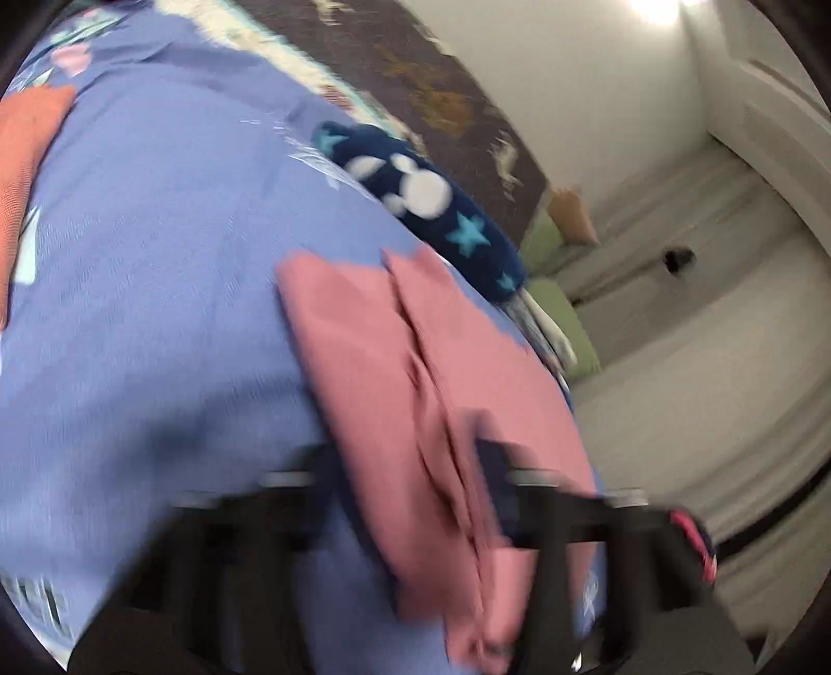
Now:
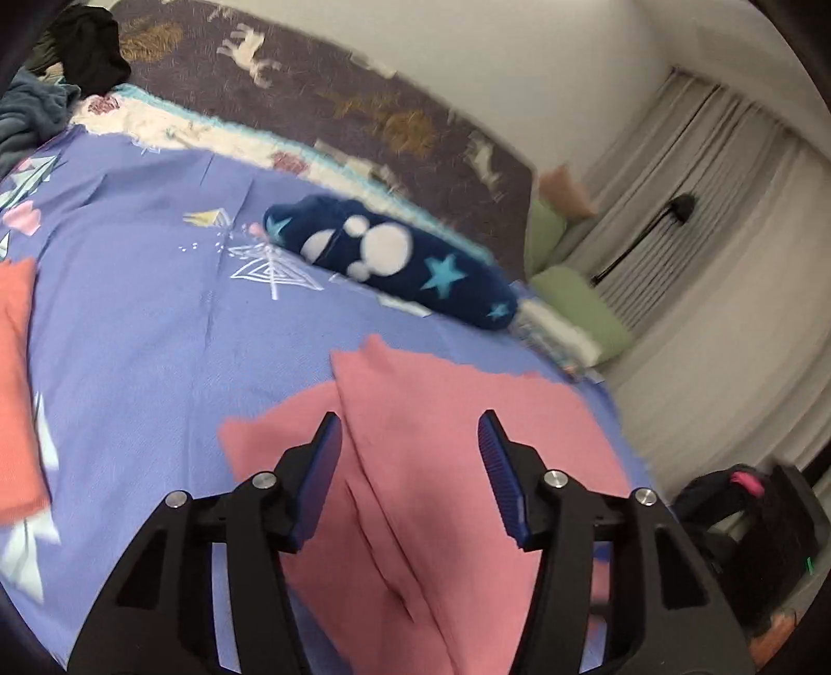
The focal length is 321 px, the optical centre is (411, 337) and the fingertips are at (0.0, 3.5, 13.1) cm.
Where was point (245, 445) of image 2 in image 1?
[318, 280]
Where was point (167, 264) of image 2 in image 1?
[221, 129]
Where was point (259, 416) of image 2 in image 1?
[329, 262]
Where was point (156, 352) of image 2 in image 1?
[200, 192]
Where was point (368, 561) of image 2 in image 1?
[416, 452]
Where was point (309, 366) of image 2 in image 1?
[362, 252]
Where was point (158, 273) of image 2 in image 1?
[213, 130]
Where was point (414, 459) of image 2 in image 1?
[457, 365]
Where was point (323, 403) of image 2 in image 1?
[379, 284]
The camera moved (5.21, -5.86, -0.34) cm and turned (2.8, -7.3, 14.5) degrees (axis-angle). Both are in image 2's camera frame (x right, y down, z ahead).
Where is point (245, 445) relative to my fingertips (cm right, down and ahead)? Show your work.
Same point in image 1: (318, 280)
Lens distortion: too large to triangulate
Estimated depth: about 13.4 cm
Right of the camera: about -8.0 cm
Down from the camera: about 5.3 cm
Offset = (right, down, depth) - fingertips = (-8.0, 5.3, 13.4) - (0.0, 3.5, 13.1) = (-8.0, 1.8, 0.3) cm
Is that point where the fingertips would close? no
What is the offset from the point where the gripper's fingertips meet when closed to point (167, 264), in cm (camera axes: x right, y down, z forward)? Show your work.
Same point in image 1: (221, 129)
Lens distortion: large, but it mostly cancels out here
Without the rotation = (221, 129) rotated by (-2.8, 7.3, -14.5) degrees = (237, 208)
Shift in x = 237 - 167 = 70 px
Pixels from centre = 237 - 411 = -174 px
Depth = (focal length * move right - pixels from centre * move ahead) / shift = (321 * 5.21 - (-174) * (-0.34)) / 70 = (1672.41 - 59.16) / 70 = 1613.25 / 70 = 23.0 cm
Right of the camera: about -22.9 cm
Down from the camera: about -6.8 cm
Offset = (right, down, depth) - fingertips = (-22.9, -6.8, 23.0) - (0.0, 3.5, 13.1) = (-22.9, -10.3, 9.9) cm
Is that point where the fingertips would close? no
